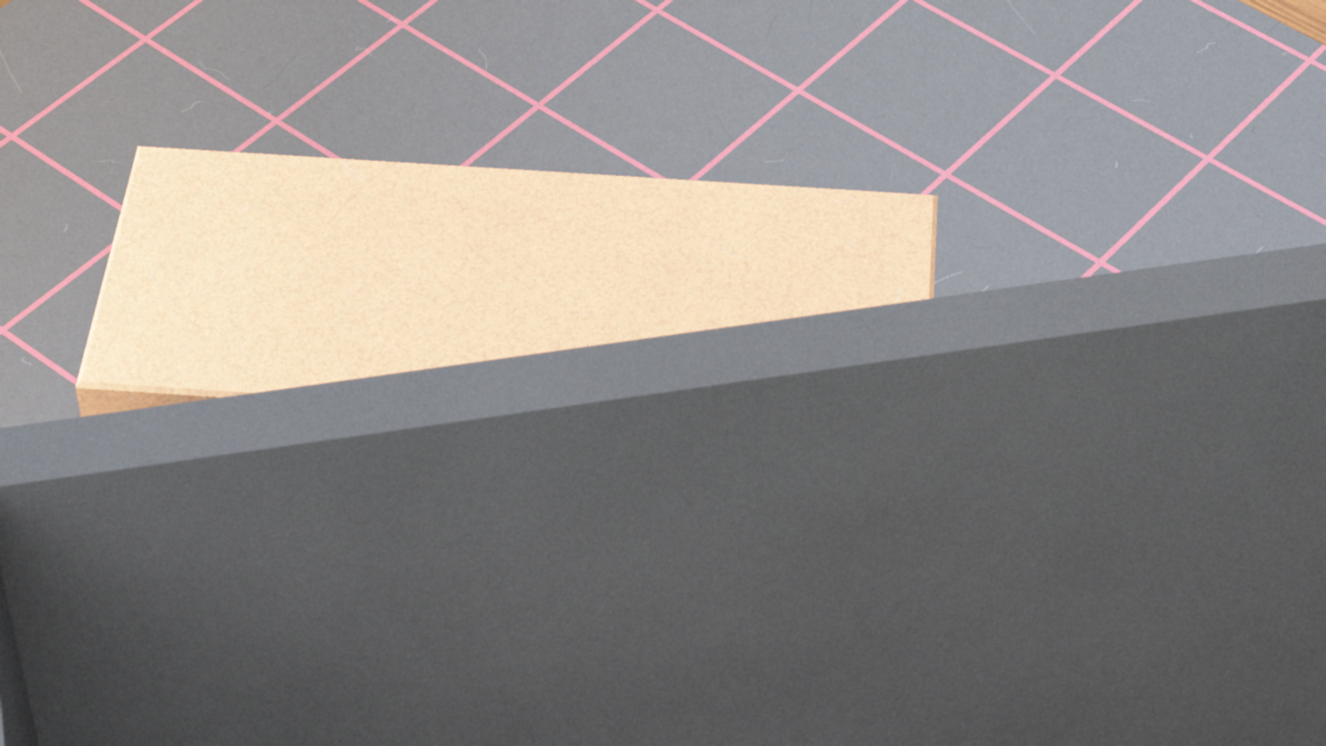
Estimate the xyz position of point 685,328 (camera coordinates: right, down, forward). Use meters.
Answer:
(0.004, -0.008, 0.594)

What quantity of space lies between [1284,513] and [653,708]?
3.43 inches

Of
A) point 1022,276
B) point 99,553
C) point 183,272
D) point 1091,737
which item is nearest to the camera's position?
point 99,553

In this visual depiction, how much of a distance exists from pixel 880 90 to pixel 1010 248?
55 millimetres

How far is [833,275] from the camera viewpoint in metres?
0.60

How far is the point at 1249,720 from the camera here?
0.49 metres

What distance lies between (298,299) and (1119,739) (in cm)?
18.1

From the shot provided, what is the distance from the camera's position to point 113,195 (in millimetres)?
741

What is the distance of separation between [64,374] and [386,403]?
310 mm

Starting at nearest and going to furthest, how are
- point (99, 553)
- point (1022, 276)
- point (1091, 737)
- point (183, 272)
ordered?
point (99, 553)
point (1091, 737)
point (183, 272)
point (1022, 276)

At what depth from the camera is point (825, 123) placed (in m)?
0.76

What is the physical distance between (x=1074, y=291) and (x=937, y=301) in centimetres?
1.7

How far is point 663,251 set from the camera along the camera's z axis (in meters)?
0.61

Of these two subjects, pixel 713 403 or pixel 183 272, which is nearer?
pixel 713 403

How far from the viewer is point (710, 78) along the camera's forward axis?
0.77m

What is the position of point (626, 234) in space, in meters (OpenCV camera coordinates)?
(-0.006, -0.024, 0.609)

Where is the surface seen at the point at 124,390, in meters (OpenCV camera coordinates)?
(-0.091, 0.003, 0.585)

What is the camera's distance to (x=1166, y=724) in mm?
485

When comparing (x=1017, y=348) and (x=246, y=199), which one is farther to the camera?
(x=246, y=199)

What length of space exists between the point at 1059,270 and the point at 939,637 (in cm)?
27.9

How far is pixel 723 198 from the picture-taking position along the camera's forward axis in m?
0.61

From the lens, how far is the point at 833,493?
43.2 cm

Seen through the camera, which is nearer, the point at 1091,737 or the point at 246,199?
the point at 1091,737
